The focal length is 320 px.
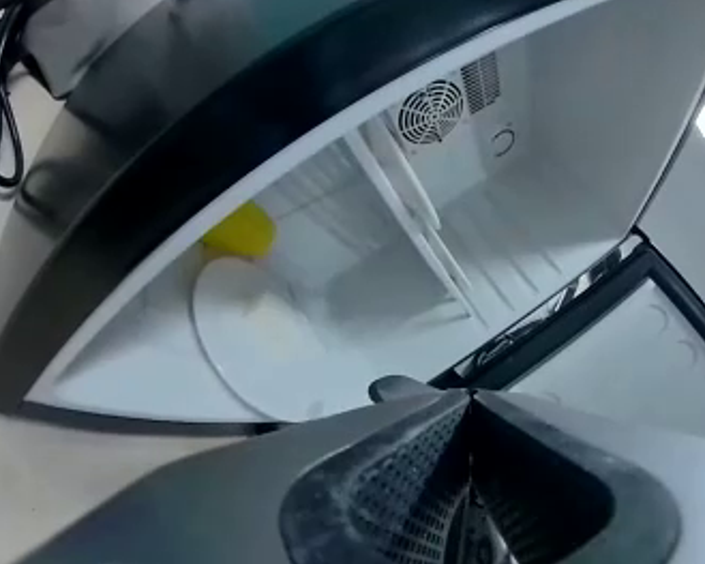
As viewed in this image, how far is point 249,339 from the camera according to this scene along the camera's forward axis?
0.906ft

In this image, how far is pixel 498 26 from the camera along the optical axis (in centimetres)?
6.4

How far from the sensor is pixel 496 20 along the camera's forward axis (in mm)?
62

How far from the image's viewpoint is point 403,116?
0.301 m

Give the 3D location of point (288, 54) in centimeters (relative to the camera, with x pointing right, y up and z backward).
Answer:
(-1.7, 4.8, -6.2)

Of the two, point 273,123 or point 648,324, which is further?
point 648,324

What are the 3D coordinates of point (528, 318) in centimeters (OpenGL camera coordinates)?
(21.2, -5.2, -36.2)

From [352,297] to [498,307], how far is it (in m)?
0.205

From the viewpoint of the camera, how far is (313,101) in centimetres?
7.3

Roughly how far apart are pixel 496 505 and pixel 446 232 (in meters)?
0.385

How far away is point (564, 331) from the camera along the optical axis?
328 millimetres

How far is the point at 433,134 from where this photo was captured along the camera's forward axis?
0.330 meters

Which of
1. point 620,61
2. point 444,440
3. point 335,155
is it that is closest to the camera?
point 444,440

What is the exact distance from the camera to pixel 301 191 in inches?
13.94

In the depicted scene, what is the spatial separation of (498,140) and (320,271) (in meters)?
0.310

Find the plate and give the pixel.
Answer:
(260,312)

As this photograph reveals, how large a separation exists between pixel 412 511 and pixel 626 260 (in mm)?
400

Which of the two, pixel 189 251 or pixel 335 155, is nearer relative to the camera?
pixel 189 251
